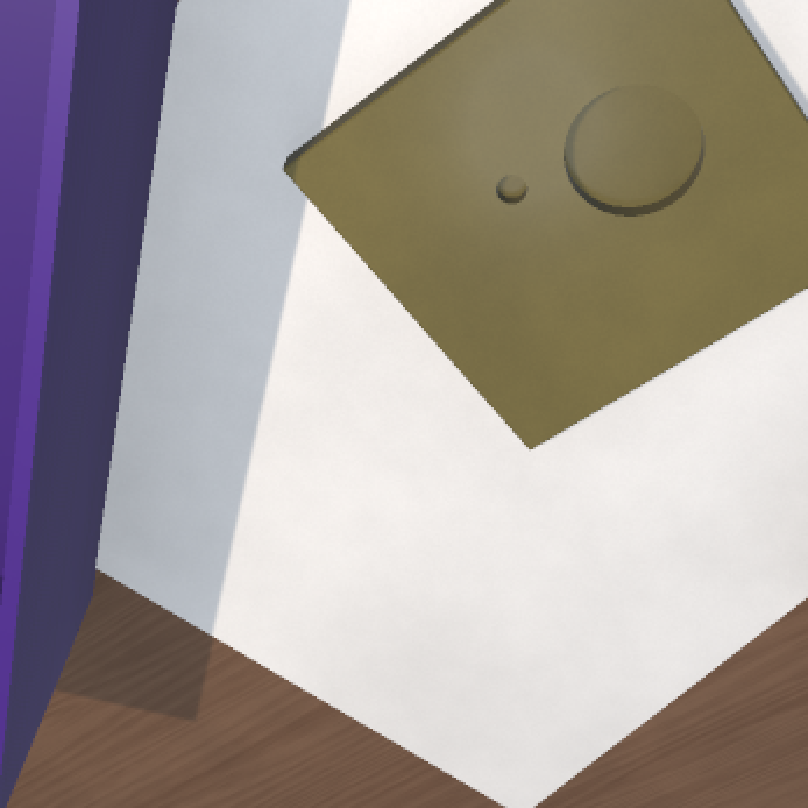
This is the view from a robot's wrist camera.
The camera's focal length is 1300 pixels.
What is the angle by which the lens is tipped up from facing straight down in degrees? approx. 33°
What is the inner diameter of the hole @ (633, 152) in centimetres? approx. 3.2 centimeters
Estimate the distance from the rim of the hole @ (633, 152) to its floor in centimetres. approx. 0.5 centimeters
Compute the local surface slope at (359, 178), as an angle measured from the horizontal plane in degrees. approx. 0°
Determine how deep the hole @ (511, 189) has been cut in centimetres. approx. 0.4 centimeters
